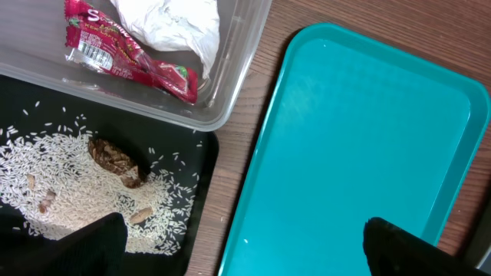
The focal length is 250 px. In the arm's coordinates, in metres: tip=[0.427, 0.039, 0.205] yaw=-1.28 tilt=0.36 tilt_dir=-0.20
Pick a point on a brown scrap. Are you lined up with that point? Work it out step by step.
Brown scrap: pixel (139, 217)
Where the gripper would land: (215, 143)
Gap right in the image: about -0.090 m
Gap up in the image: about -0.089 m
Image right, in the arm's axes = (cos(yaw), sin(yaw)) = (cos(-1.28), sin(-1.28)) = (0.287, -0.958)
Image up, in the arm's axes = (-sin(yaw), cos(yaw)) = (0.958, 0.287)
Move = gap right * image right + gap up * image up = -0.090 * (0.287, -0.958) + (-0.089) * (0.958, 0.287) = (-0.111, 0.061) m
New position = tip + move = (0.427, 0.039) + (-0.111, 0.061) = (0.316, 0.100) m
Distance to move = sqrt((-0.111)^2 + 0.061^2) = 0.127 m
Lined up (within 0.02 m)? 0.127 >= 0.02, so no
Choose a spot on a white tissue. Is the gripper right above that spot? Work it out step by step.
White tissue: pixel (174, 25)
Where the gripper would land: (215, 143)
Gap right in the image: about -0.041 m
Gap up in the image: about 0.121 m
Image right, in the arm's axes = (cos(yaw), sin(yaw)) = (cos(-1.28), sin(-1.28)) = (0.287, -0.958)
Image up, in the arm's axes = (-sin(yaw), cos(yaw)) = (0.958, 0.287)
Move = gap right * image right + gap up * image up = -0.041 * (0.287, -0.958) + 0.121 * (0.958, 0.287) = (0.104, 0.074) m
New position = tip + move = (0.427, 0.039) + (0.104, 0.074) = (0.531, 0.113) m
Distance to move = sqrt(0.104^2 + 0.074^2) = 0.128 m
Lined up (within 0.02 m)? 0.128 >= 0.02, so no
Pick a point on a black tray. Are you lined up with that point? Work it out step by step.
Black tray: pixel (135, 131)
Where the gripper would land: (215, 143)
Gap right in the image: about -0.089 m
Gap up in the image: about 0.014 m
Image right, in the arm's axes = (cos(yaw), sin(yaw)) = (cos(-1.28), sin(-1.28)) = (0.287, -0.958)
Image up, in the arm's axes = (-sin(yaw), cos(yaw)) = (0.958, 0.287)
Move = gap right * image right + gap up * image up = -0.089 * (0.287, -0.958) + 0.014 * (0.958, 0.287) = (-0.012, 0.089) m
New position = tip + move = (0.427, 0.039) + (-0.012, 0.089) = (0.415, 0.128) m
Distance to move = sqrt((-0.012)^2 + 0.089^2) = 0.090 m
Lined up (within 0.02 m)? 0.090 >= 0.02, so no
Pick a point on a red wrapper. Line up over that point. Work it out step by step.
Red wrapper: pixel (108, 50)
Where the gripper would land: (215, 143)
Gap right in the image: about -0.105 m
Gap up in the image: about 0.096 m
Image right, in the arm's axes = (cos(yaw), sin(yaw)) = (cos(-1.28), sin(-1.28)) = (0.287, -0.958)
Image up, in the arm's axes = (-sin(yaw), cos(yaw)) = (0.958, 0.287)
Move = gap right * image right + gap up * image up = -0.105 * (0.287, -0.958) + 0.096 * (0.958, 0.287) = (0.062, 0.128) m
New position = tip + move = (0.427, 0.039) + (0.062, 0.128) = (0.489, 0.167) m
Distance to move = sqrt(0.062^2 + 0.128^2) = 0.142 m
Lined up to begin with (within 0.02 m)? 0.142 >= 0.02, so no
